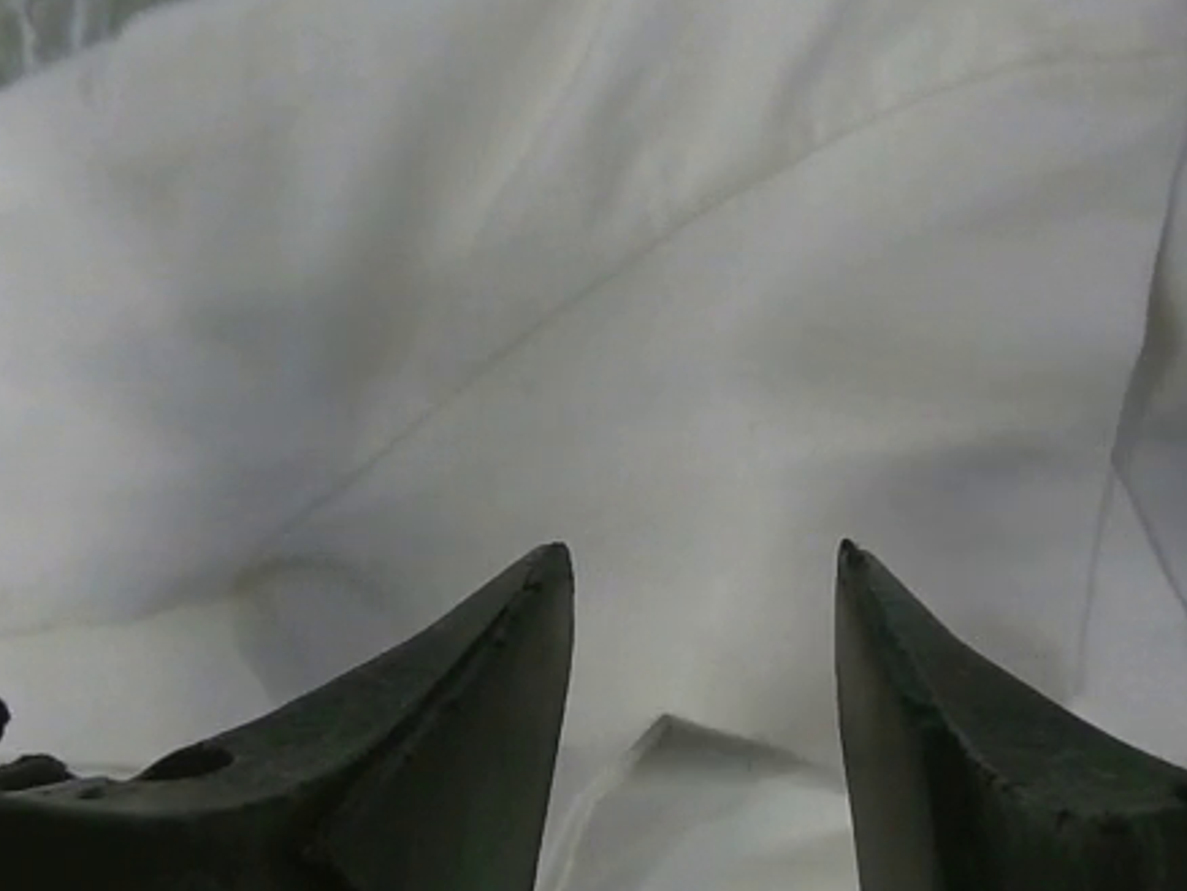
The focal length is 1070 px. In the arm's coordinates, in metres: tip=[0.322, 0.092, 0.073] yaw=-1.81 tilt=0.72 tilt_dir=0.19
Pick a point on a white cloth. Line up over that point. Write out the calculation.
White cloth: at (676, 201)
Spot straight below the gripper: (819, 472)
Offset right in the picture ≈ -0.029 m
Offset up in the picture ≈ 0.051 m
Picture right, in the arm's axes = (cos(yaw), sin(yaw)) = (cos(-1.81), sin(-1.81)) = (-0.237, -0.972)
Picture up, in the arm's axes = (-sin(yaw), cos(yaw)) = (0.972, -0.237)
Move = offset right × picture right + offset up × picture up = -0.029 × (-0.237, -0.972) + 0.051 × (0.972, -0.237) = (0.056, 0.016) m
Target = tip + move = (0.322, 0.092) + (0.056, 0.016) = (0.378, 0.108) m
Length of the move = √(0.056² + 0.016²) = 0.058 m
Lined up before the move (within 0.02 m)? 0.058 ≥ 0.02, so no
